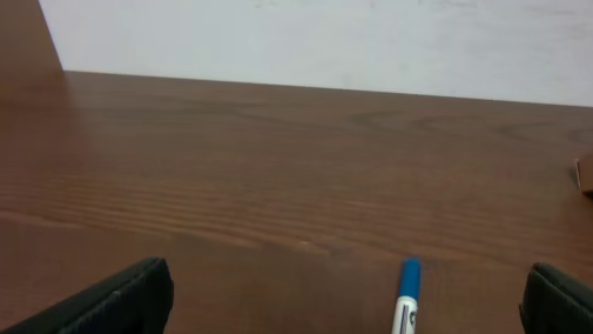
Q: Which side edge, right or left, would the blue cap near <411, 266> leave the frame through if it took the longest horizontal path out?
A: Left
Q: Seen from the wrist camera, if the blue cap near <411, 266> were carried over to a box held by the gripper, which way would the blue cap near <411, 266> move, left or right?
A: Left
